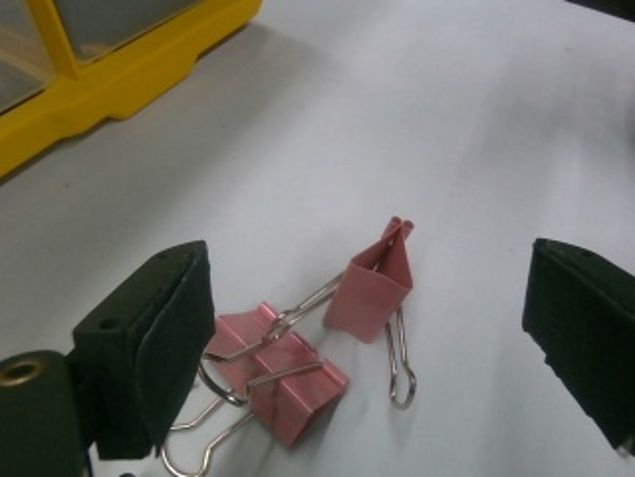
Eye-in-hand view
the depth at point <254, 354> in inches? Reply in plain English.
The distance from the camera to point <254, 354> is 5.3 in.
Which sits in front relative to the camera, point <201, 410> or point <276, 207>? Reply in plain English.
Comparing point <201, 410> with point <276, 207>, the nearer to the camera is point <201, 410>.
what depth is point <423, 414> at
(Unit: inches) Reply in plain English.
Point <423, 414> has a depth from the camera of 5.7 in.
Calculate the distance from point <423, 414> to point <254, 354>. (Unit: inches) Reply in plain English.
Between point <423, 414> and point <254, 354>, the distance is 2.4 in.
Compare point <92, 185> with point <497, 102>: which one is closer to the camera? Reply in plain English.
Of point <497, 102> and point <92, 185>, the one nearer the lens is point <92, 185>.
